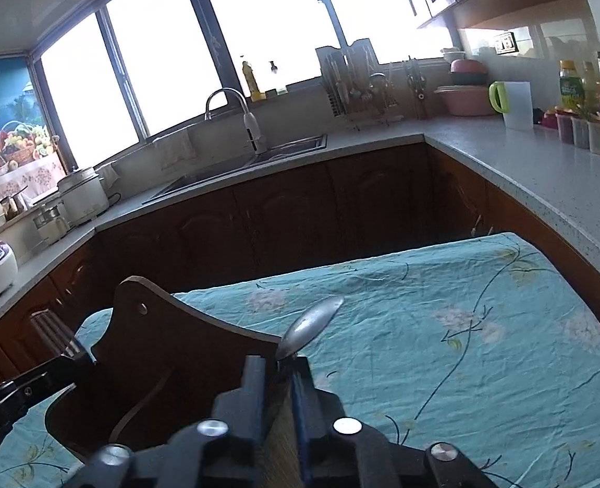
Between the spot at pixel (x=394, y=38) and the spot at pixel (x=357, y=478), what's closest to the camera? spot at pixel (x=357, y=478)
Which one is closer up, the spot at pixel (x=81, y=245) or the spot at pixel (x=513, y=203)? spot at pixel (x=513, y=203)
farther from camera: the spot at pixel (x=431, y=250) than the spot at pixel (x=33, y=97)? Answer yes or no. no
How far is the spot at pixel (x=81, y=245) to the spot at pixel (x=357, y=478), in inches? 57.9
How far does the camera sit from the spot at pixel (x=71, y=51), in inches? 59.6
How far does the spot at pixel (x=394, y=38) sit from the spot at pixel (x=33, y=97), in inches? 93.0
